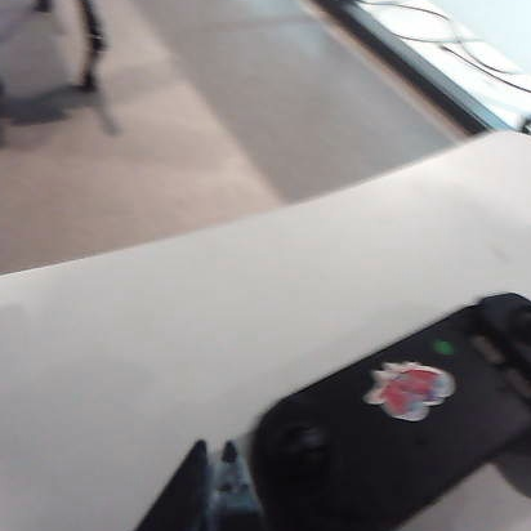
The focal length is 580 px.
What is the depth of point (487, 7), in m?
1.699
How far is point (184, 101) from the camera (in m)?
1.744
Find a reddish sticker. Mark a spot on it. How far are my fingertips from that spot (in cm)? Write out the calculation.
Where the fingertips would meet: pixel (211, 464), depth ~ 9.5 cm
Reddish sticker: pixel (409, 388), depth ~ 33.1 cm
Forward = object depth - fingertip depth = 33.1 - 9.5 = 23.6 cm
Right of the fingertips ~ 8.8 cm
Down from the fingertips ~ 5.2 cm
Total distance = sqrt(forward**2 + right**2 + down**2) = sqrt(23.6**2 + 8.8**2 + 5.2**2) = 25.7 cm
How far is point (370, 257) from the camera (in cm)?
43.7
